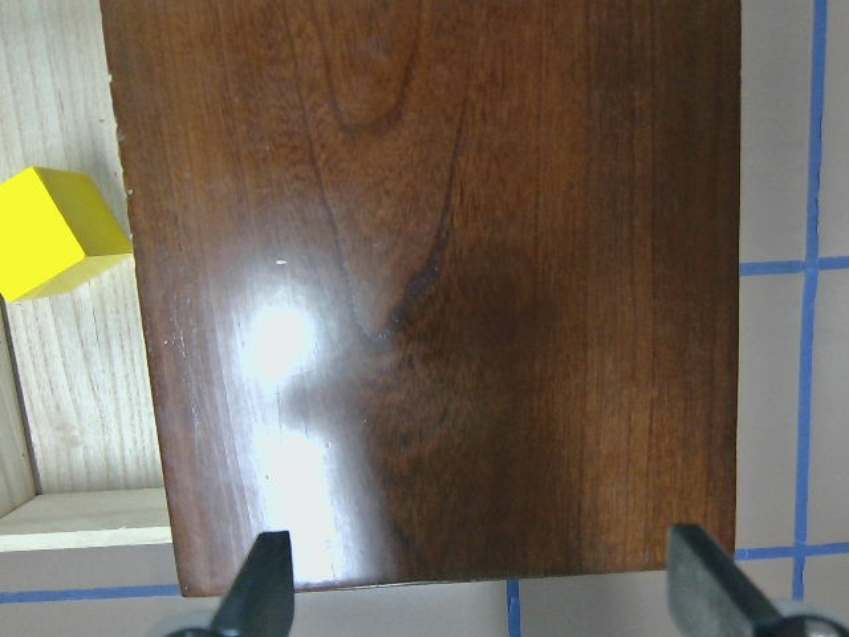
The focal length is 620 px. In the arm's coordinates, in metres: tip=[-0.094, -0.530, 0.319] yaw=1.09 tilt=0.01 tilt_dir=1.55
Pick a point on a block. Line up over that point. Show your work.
Block: pixel (53, 231)
Spot straight below the gripper: (456, 422)
Offset right in the image ≈ -0.194 m
Offset up in the image ≈ 0.091 m
Image right, in the arm's axes = (cos(yaw), sin(yaw)) = (cos(1.09), sin(1.09)) = (0.462, 0.887)
Image up, in the arm's axes = (-sin(yaw), cos(yaw)) = (-0.887, 0.462)
Move = offset right × image right + offset up × image up = -0.194 × (0.462, 0.887) + 0.091 × (-0.887, 0.462) = (-0.170, -0.130) m
New position = tip + move = (-0.094, -0.530) + (-0.170, -0.130) = (-0.264, -0.660) m
Distance to move = √((-0.170)² + (-0.130)²) = 0.214 m
Already lined up (within 0.02 m)? 0.214 ≥ 0.02, so no
